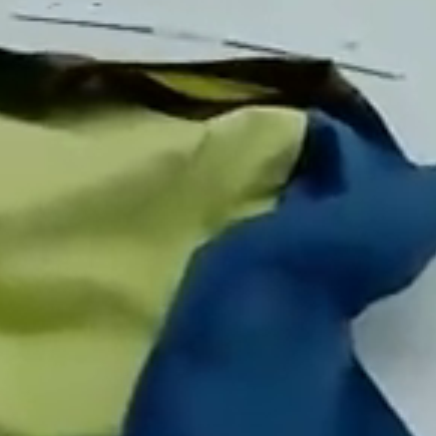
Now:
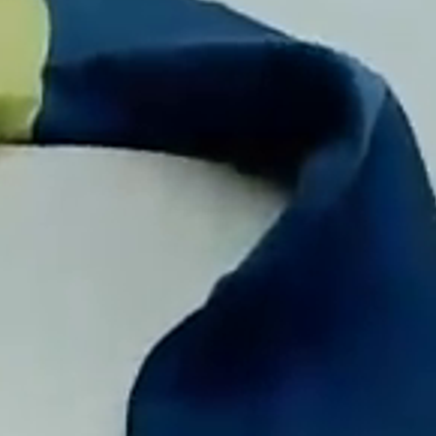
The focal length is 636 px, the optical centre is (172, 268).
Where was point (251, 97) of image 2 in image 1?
moved
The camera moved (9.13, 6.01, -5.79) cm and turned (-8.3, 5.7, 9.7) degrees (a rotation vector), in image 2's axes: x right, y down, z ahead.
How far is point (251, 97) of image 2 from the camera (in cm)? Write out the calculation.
In image 1: it moved, so can't triangulate
Depth ≈ 20.4 cm
